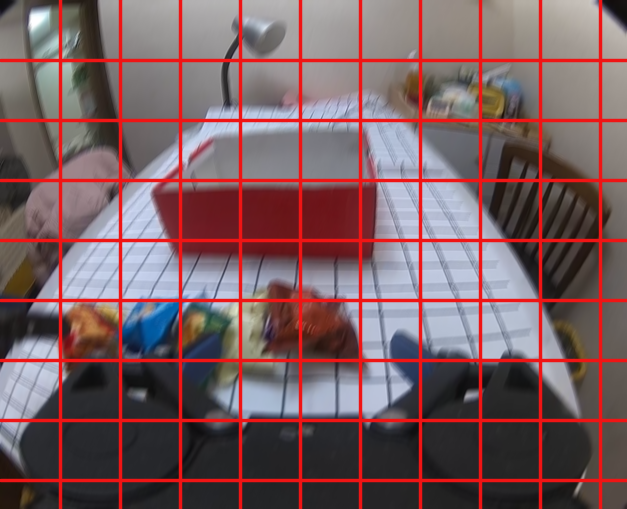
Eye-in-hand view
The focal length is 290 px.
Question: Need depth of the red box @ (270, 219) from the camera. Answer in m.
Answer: 0.334

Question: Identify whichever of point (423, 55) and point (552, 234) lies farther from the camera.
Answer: point (423, 55)

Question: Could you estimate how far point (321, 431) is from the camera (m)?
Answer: 0.054

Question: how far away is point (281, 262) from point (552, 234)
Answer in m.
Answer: 0.938

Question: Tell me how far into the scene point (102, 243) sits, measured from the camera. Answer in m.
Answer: 0.441

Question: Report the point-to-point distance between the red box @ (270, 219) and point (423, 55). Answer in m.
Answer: 1.038

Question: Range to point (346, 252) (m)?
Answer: 0.359

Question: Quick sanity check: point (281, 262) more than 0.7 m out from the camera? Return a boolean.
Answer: false

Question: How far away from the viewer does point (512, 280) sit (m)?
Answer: 0.318

